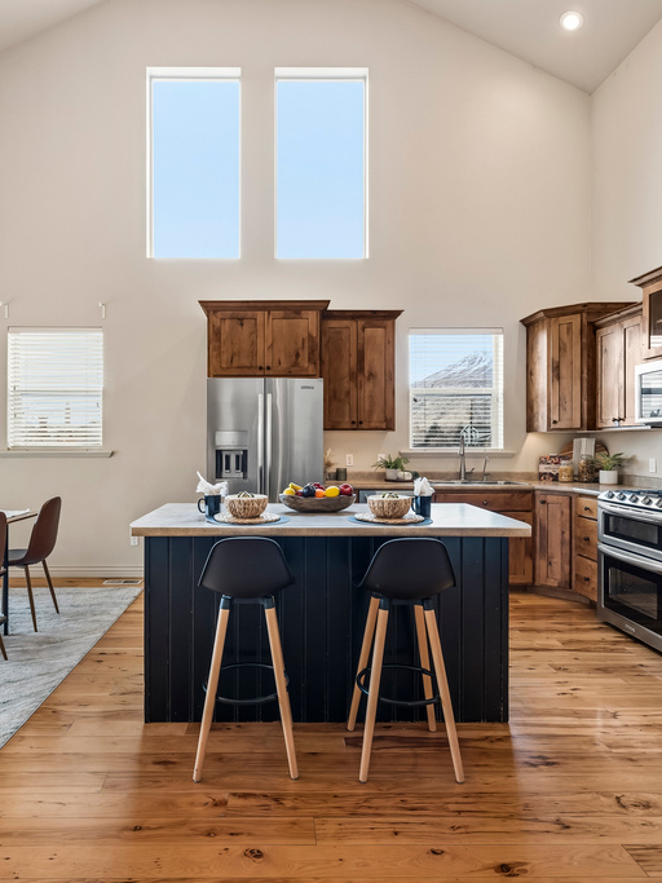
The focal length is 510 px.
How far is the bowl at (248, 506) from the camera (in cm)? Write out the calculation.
Edges: (223, 501), (267, 504)
Real size ~ 21.6 cm
Size in the image = sqrt((267 - 223)**2 + (504 - 501)**2) = 44 px
Distance from the camera = focal length * real size / size in the image = 510 * 21.6 / 44 = 250.4 cm
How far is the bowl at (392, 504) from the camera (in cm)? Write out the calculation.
Edges: (367, 504), (411, 504)
Real size ~ 21.2 cm
Size in the image = 411 - 367 = 44 px
Distance from the camera = focal length * real size / size in the image = 510 * 21.2 / 44 = 245.7 cm
